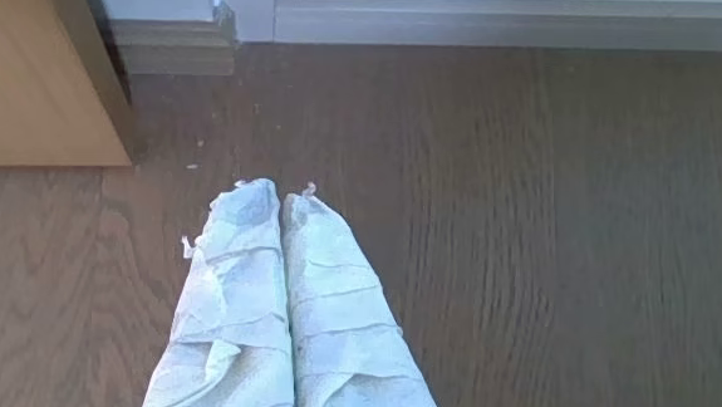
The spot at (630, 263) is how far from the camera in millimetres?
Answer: 735
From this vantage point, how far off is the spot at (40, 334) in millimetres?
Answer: 639
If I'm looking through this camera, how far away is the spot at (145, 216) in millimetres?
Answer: 683
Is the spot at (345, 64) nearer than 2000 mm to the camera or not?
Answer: Yep
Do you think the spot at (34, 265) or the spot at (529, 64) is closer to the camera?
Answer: spot at (34, 265)
